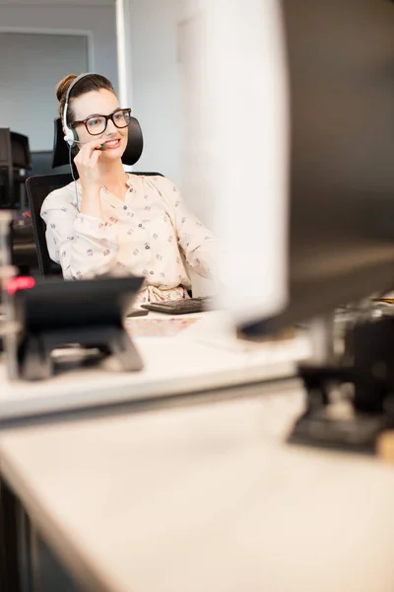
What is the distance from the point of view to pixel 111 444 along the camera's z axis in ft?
2.32

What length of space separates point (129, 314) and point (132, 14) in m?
3.50

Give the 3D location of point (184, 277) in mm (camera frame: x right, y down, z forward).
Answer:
(-37, -54, 2109)

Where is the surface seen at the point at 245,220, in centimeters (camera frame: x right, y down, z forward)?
(3, -5, 48)

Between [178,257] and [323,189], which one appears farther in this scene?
[178,257]

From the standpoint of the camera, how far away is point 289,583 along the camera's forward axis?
0.45 metres

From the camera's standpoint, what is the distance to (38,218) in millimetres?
2020

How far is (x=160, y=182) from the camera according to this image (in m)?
2.27

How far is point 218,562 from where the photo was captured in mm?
473

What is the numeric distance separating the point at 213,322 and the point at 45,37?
559cm

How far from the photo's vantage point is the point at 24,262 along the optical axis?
375 centimetres

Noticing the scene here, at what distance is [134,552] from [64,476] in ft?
0.52

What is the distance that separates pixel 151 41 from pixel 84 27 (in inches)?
89.6

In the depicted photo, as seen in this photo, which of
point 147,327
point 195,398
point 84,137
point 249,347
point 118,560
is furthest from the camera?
point 84,137

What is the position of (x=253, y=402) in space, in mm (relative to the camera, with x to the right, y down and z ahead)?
(68, 128, 854)

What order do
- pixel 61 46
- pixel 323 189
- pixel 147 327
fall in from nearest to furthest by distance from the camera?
pixel 323 189, pixel 147 327, pixel 61 46

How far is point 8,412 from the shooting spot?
81 centimetres

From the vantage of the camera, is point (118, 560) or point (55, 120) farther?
point (55, 120)

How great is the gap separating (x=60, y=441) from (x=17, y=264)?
123 inches

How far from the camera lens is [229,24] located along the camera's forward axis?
0.48 m

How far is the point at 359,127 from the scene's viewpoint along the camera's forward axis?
65 cm

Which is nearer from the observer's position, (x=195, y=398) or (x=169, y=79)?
(x=195, y=398)

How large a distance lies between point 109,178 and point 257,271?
168cm
